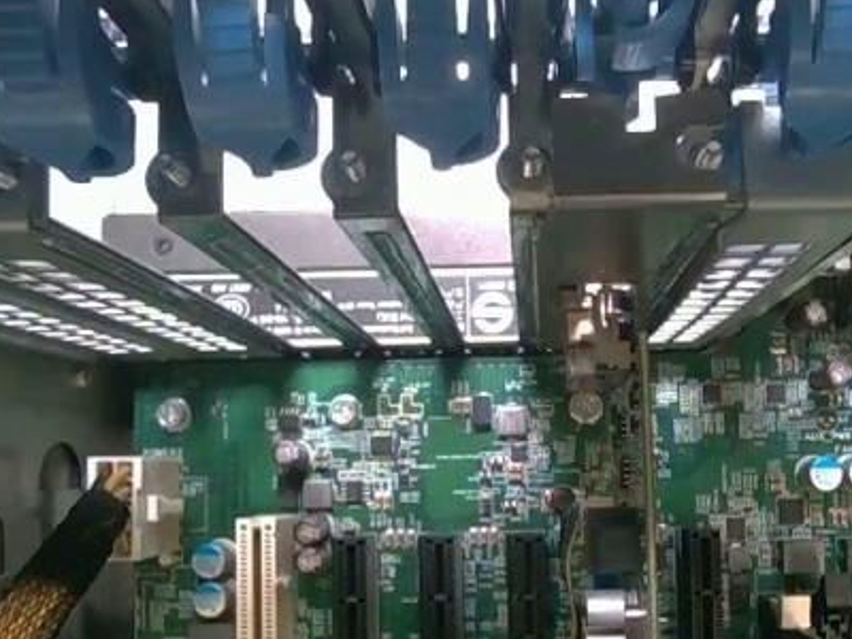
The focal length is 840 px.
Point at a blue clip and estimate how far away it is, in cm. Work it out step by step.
Position in the image: (246, 82)
Opposite edges: (182, 78), (304, 59)
Size in pixels = sqrt((304 - 182)**2 + (78 - 59)**2) = 123 px
Actual size ~ 1.2 cm
Distance from the camera = focal length * actual size / size in pixels = 840 * 1.2 / 123 = 8.2 cm
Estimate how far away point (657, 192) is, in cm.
9.6
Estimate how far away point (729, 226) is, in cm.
10.5
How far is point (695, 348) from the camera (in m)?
0.20
